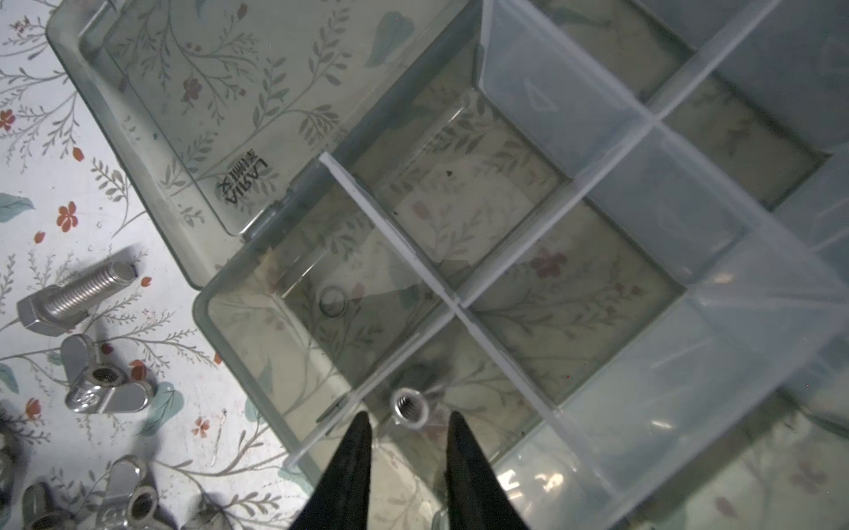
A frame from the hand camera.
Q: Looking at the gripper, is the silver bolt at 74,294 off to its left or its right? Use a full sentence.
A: For alignment with the silver bolt at 74,294, the direction of travel is left.
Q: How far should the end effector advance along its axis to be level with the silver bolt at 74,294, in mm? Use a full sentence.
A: In the pointing direction, the distance still to close between the jaws and the silver bolt at 74,294 is 74 mm.
